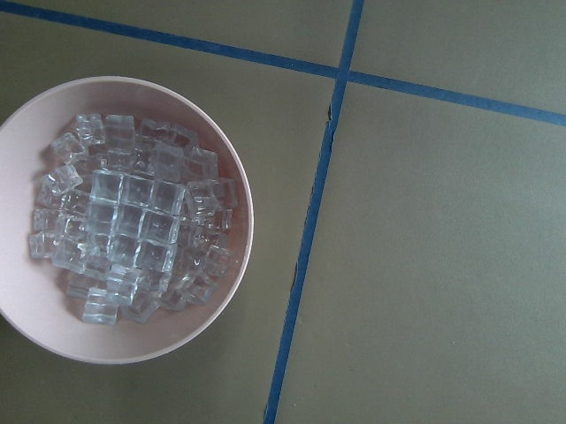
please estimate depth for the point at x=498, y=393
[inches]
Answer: 14.9 in
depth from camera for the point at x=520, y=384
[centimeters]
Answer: 37.9 cm
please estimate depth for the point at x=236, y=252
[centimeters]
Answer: 31.4 cm
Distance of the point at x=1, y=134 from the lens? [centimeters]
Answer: 28.6 cm
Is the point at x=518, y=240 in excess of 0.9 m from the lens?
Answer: no
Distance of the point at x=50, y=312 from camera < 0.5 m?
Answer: yes
